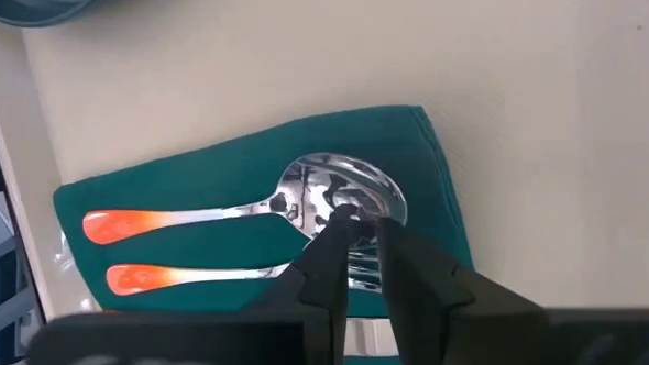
<question>How far does the fork located at (212,275) sit from the spoon located at (329,190)?</question>
<answer>About 9.2 centimetres.</answer>
<question>Please report the distance between the lens and the spoon located at (329,190).</question>
<answer>About 14.7 centimetres.</answer>
<question>how much deeper in the frame is the fork located at (212,275) than the point at (532,227)</question>
<answer>About 6.4 centimetres.</answer>
<question>Depth estimate for the point at (37,31), please.</question>
<answer>About 21.5 centimetres.</answer>
<question>What is the depth value of the dark green napkin located at (252,196)?</question>
<answer>About 17.0 centimetres.</answer>
